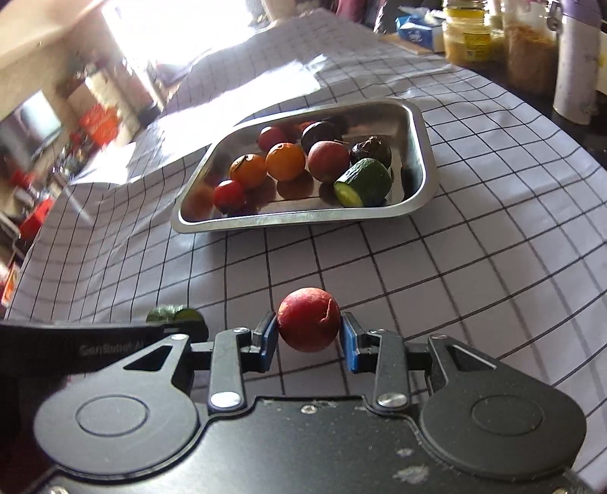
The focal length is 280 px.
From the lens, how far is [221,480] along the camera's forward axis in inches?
1.31

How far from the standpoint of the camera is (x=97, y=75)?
2.517 metres

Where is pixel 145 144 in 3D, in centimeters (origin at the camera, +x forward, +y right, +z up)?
(55.1, -39.2, 24.8)

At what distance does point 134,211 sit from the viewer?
37.1 centimetres

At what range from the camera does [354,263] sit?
207 millimetres

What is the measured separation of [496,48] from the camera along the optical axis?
1.004 feet

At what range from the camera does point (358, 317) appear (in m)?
0.182

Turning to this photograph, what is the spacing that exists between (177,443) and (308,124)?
1.071 ft

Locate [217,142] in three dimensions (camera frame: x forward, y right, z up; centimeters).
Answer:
(32.8, -11.9, 13.6)

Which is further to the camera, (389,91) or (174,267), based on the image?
(389,91)

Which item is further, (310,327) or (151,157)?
(151,157)

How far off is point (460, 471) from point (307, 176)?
0.910 ft

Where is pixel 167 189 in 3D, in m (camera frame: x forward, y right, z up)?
(0.368, -0.209, 0.087)

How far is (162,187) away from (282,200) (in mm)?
223

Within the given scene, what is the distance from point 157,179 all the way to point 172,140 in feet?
0.519

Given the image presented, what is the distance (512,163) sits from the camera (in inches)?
8.45

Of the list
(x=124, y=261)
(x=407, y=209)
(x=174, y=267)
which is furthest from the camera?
(x=124, y=261)

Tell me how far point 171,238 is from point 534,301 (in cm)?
34.5

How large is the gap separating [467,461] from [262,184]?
0.297 m

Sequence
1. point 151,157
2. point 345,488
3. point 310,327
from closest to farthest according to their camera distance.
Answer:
point 345,488
point 310,327
point 151,157

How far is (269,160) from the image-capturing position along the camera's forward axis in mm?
273

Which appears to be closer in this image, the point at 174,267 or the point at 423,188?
the point at 423,188

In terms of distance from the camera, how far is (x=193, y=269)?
9.98 inches
